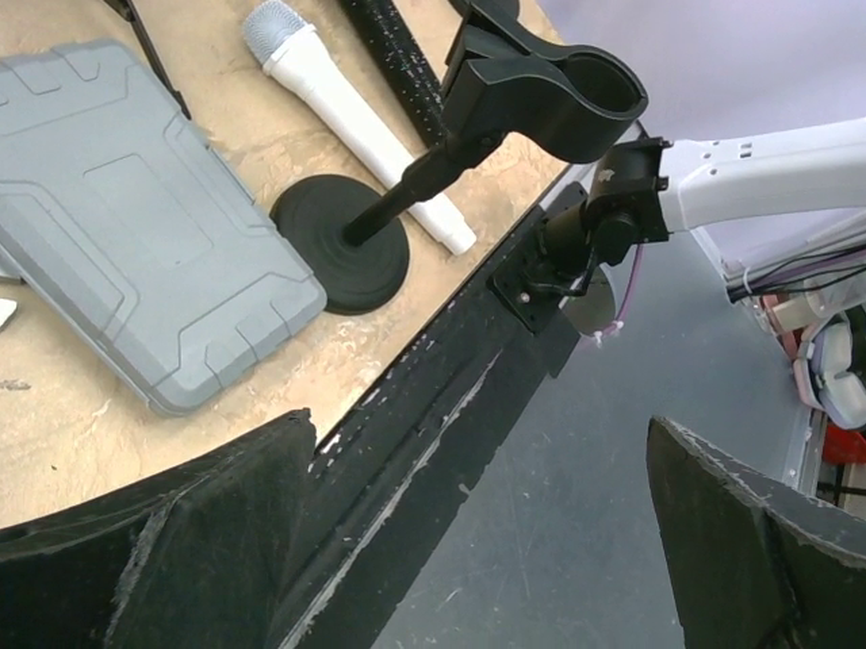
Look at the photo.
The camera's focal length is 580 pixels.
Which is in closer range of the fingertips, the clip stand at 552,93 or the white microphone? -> the clip stand
